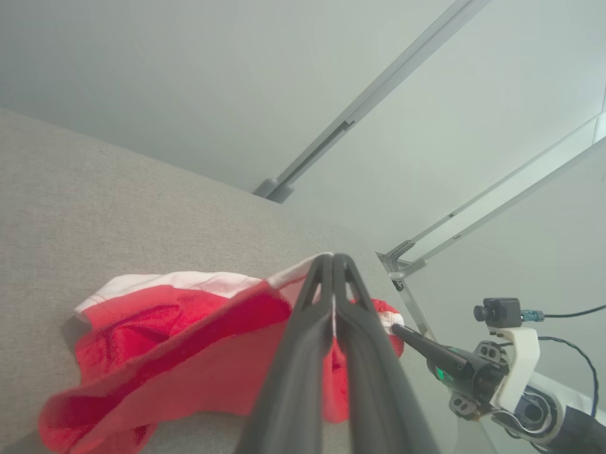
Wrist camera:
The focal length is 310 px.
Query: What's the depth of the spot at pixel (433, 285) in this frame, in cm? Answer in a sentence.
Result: The z-distance from the camera to the spot at pixel (433, 285) is 135.5 centimetres.
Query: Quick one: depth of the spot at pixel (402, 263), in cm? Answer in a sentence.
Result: The camera sees the spot at pixel (402, 263) at a depth of 145.0 centimetres.
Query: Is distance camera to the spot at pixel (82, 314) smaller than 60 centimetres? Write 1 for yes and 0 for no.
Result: 1
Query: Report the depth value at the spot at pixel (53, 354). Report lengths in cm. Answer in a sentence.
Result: From where the picture was taken, the spot at pixel (53, 354) is about 20.9 centimetres away.
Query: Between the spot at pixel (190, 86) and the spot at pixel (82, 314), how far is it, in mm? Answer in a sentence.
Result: A string stretched from the spot at pixel (82, 314) to the spot at pixel (190, 86) would measure 498 millimetres.
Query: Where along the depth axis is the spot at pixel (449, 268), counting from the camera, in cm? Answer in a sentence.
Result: The spot at pixel (449, 268) lies at roughly 133.2 centimetres from the camera.
